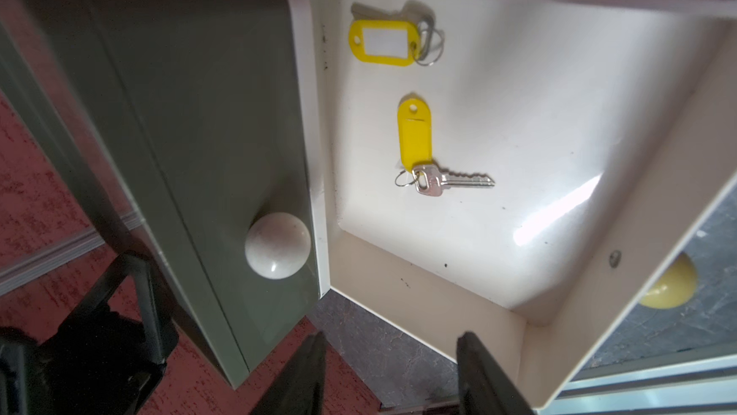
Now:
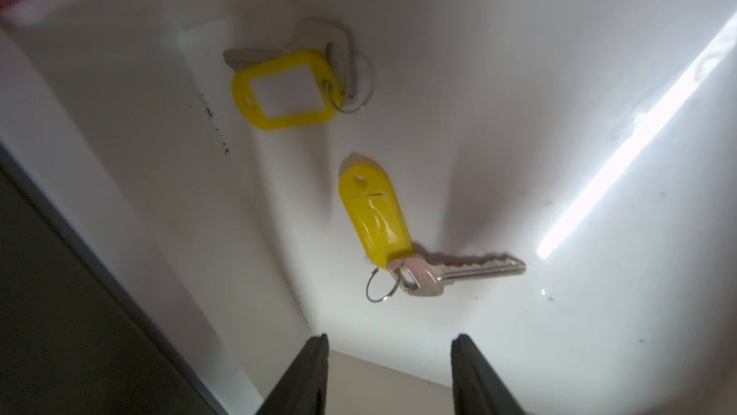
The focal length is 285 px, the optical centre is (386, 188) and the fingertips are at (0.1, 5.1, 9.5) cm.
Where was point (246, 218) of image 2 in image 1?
[323, 118]
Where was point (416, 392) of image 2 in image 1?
[402, 267]
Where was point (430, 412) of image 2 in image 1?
[408, 278]
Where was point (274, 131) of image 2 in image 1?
[367, 63]
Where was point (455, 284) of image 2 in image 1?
[450, 189]
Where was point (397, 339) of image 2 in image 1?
[400, 227]
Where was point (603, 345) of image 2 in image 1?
[525, 244]
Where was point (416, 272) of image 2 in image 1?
[429, 177]
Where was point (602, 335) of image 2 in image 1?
[526, 236]
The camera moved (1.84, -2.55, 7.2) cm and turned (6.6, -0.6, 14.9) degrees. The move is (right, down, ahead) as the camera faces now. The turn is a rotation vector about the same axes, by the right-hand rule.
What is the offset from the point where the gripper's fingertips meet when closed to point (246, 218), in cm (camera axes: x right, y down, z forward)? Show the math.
Match in image 1: (323, 118)
Lens distortion: small
Without the rotation = (323, 118) rotated by (-6.6, 0.6, -14.9) degrees = (316, 169)
Shift in x = 316 - 246 = 70 px
Pixels from centre = 316 - 386 = -70 px
Depth = (focal length × move right - pixels from centre × move ahead) / shift = (285 × 1.84 - (-70) × 7.2) / 70 = (524.4 - (-504)) / 70 = 1028.4 / 70 = 14.7 cm
Right of the camera = (x - centre x) × depth / focal length = (246 - 386) × 14.7 / 285 = -7.2 cm
Down from the camera = (y - centre y) × depth / focal length = (218 - 188) × 14.7 / 285 = 1.5 cm
Offset = (right, down, depth) - fingertips = (-7.2, 1.5, 14.7) - (0.1, 5.1, 9.5) = (-7.3, -3.6, 5.2) cm
Would closing now pinch that exact spot? no
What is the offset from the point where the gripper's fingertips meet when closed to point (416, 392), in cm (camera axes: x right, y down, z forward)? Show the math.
Match in image 1: (402, 267)
Lens distortion: small
Without the rotation = (402, 267) rotated by (-6.6, 0.6, -14.9) degrees = (431, 296)
Shift in y = 296 - 392 = -96 px
Pixels from centre = 296 - 188 = 108 px
Depth = (focal length × move down - pixels from centre × move ahead) / shift = (285 × (-2.55) - 108 × 7.2) / (-96) = (-726.75 - 777.6) / (-96) = -1504.35 / (-96) = 15.7 cm
Right of the camera ≈ 1.6 cm
Down from the camera ≈ 10.5 cm
Offset = (right, down, depth) - fingertips = (1.6, 10.5, 15.7) - (0.1, 5.1, 9.5) = (1.5, 5.4, 6.2) cm
Would closing now pinch that exact spot? no
